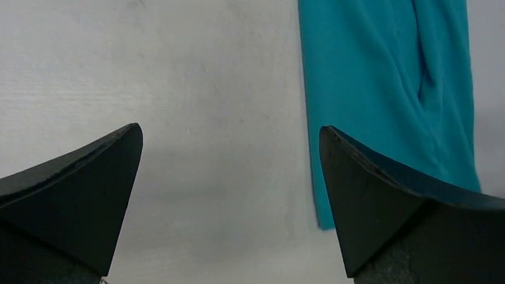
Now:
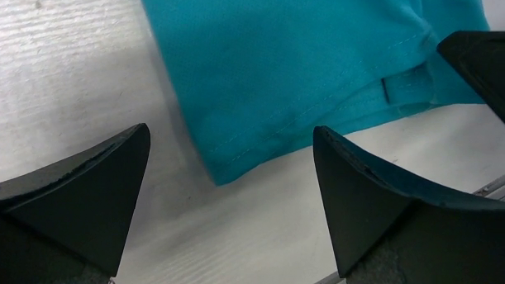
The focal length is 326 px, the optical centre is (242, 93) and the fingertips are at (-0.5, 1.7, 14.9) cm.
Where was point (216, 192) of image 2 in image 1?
[318, 233]
